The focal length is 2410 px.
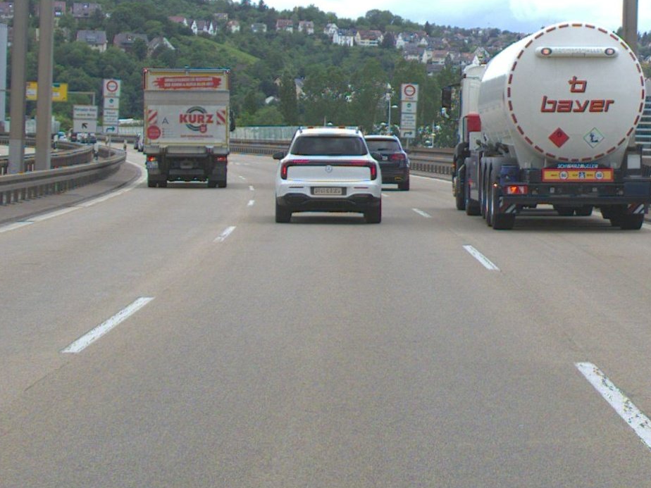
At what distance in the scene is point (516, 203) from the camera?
1570 inches

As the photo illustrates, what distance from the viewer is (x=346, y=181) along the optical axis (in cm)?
4099

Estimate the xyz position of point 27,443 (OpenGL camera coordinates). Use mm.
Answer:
(-1493, -991, -12205)

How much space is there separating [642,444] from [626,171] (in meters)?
25.8

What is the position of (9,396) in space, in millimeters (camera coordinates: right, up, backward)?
(-1850, -888, -14251)

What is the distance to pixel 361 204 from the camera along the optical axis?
4120 centimetres

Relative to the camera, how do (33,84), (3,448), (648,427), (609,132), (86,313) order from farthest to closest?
1. (33,84)
2. (609,132)
3. (86,313)
4. (648,427)
5. (3,448)

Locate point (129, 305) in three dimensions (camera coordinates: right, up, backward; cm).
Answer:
(-175, -54, -2176)

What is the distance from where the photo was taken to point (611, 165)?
1481 inches

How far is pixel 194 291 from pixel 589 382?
30.2ft

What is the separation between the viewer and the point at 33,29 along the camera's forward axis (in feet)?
195

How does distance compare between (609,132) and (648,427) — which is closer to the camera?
(648,427)

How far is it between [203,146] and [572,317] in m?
50.6

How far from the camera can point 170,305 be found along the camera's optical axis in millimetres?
21765

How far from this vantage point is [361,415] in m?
13.6

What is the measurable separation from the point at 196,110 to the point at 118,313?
165ft

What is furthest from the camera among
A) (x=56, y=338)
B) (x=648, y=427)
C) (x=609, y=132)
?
(x=609, y=132)

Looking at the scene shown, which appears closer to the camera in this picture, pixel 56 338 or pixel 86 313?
pixel 56 338

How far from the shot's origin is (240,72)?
70.8m

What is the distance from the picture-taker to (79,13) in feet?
196

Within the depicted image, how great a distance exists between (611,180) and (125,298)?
16.0 m

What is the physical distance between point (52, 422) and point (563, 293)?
1156 cm
